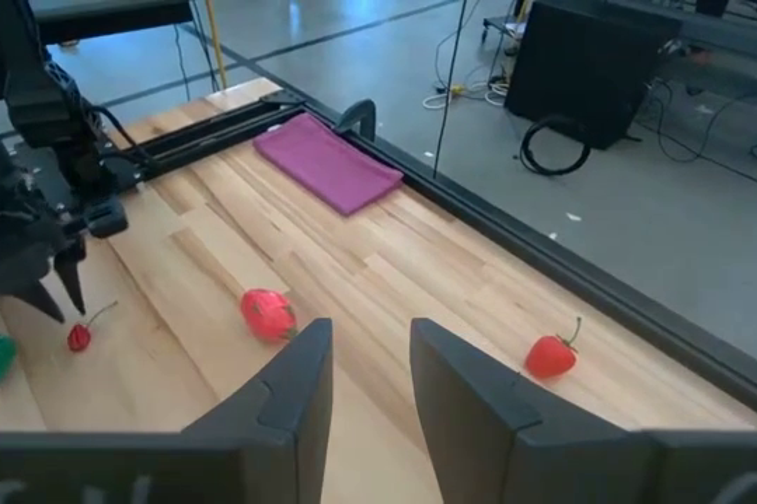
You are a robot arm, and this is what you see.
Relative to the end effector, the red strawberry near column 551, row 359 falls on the right.
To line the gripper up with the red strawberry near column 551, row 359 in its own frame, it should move 8.0 inches right and 7.8 inches down.
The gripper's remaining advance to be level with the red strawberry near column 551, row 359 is 11.2 inches.
